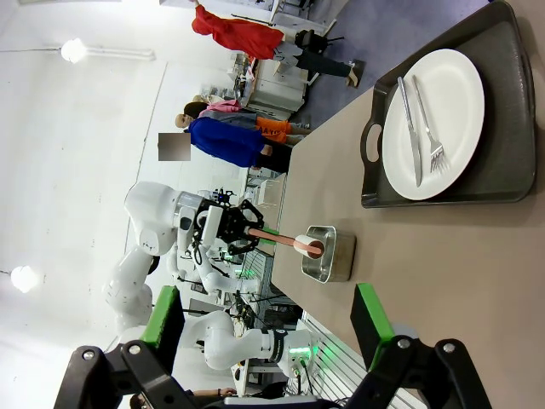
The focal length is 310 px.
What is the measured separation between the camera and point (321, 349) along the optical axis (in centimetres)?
101.3

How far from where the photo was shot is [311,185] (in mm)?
1017

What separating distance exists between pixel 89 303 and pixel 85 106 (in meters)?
3.192

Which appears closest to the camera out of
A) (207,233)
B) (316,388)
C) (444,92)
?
(444,92)

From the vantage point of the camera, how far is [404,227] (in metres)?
0.501

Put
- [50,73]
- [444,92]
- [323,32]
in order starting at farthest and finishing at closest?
1. [50,73]
2. [323,32]
3. [444,92]

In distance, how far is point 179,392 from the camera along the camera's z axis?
0.276 feet

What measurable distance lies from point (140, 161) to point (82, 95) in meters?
1.587

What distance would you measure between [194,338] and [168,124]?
422.5 cm

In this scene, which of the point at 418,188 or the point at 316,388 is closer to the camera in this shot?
the point at 418,188

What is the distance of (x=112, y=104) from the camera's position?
14.185 feet

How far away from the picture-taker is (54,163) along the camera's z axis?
4072mm

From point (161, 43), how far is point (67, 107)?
6.137 ft

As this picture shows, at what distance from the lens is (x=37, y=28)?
3.238 meters

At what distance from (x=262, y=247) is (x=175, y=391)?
242.7cm

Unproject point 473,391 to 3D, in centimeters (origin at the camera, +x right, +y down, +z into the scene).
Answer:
(6.6, 5.9, 7.3)

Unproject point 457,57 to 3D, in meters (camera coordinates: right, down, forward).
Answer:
(0.284, -0.235, 0.377)

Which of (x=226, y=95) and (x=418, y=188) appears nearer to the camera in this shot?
(x=418, y=188)

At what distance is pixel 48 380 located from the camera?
3349mm

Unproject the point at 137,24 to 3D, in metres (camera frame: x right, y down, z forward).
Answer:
(-1.996, -2.723, 3.667)

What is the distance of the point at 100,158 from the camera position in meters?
4.308

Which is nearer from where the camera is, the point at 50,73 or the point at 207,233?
the point at 207,233

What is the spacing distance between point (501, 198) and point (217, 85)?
5060 millimetres
